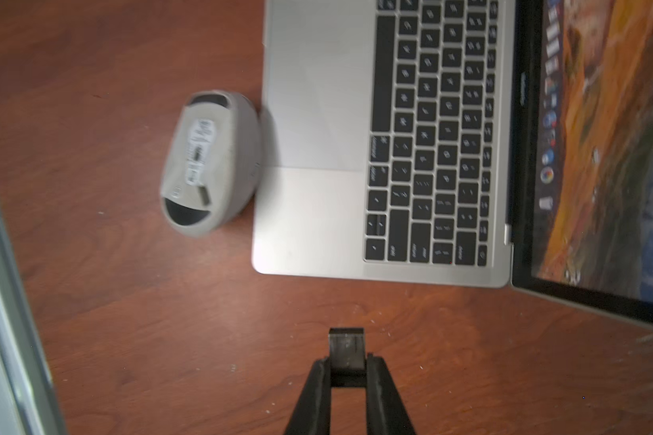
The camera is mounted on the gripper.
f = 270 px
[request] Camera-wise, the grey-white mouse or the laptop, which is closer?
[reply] grey-white mouse
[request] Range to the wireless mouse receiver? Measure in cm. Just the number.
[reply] 8.6
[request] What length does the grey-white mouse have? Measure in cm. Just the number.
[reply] 10.3
